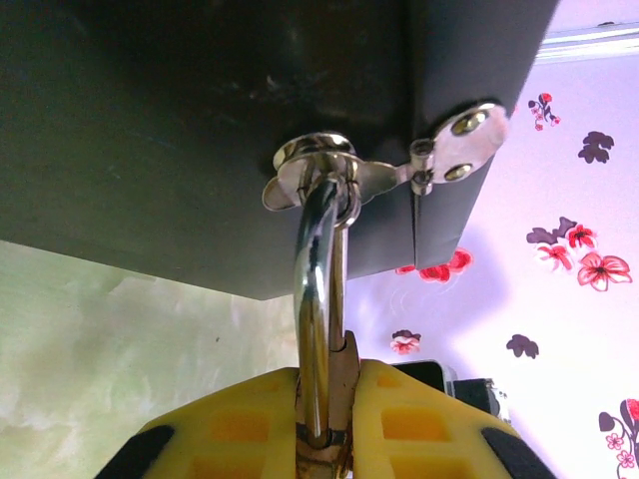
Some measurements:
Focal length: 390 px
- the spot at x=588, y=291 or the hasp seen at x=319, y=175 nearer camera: hasp seen at x=319, y=175
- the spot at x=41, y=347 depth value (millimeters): 119
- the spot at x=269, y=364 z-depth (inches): 11.9
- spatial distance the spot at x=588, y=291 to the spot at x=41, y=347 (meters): 0.651
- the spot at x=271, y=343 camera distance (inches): 12.0
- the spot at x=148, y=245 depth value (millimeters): 97
